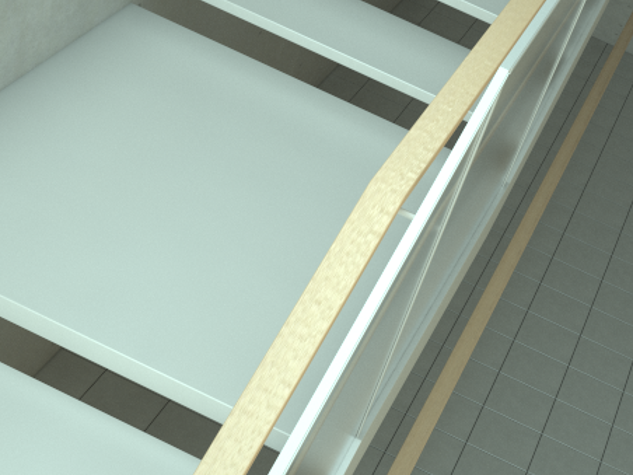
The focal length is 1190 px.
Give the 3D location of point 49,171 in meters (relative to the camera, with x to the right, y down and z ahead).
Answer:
(-0.80, -0.18, 3.70)

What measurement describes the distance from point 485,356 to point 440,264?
10.7ft

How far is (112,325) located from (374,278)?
2.93 ft

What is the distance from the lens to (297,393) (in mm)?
3182

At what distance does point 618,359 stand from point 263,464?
7.85 feet

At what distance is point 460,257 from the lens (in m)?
3.78

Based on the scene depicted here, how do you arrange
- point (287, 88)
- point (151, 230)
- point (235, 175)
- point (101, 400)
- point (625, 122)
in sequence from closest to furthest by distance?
point (151, 230) → point (235, 175) → point (287, 88) → point (101, 400) → point (625, 122)

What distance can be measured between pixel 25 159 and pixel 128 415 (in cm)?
178

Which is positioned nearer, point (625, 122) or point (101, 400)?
point (101, 400)

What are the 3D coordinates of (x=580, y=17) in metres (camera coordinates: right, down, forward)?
(0.86, -0.68, 4.15)

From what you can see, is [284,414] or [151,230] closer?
[284,414]

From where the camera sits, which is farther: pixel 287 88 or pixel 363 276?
pixel 287 88

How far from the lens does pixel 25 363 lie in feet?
16.7

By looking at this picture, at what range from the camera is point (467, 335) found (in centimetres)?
488

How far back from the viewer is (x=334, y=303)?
2.36m

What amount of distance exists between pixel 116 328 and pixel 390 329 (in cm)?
94

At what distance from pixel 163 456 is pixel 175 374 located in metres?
0.21

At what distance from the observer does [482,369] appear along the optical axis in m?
6.19

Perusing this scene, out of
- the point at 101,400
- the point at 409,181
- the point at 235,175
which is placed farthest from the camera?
the point at 101,400

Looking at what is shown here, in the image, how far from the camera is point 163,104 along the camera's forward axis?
4.21 meters

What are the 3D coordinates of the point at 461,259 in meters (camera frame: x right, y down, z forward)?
(0.45, 0.08, 3.81)

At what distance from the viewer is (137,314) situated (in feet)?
10.7

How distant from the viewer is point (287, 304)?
3.49 metres
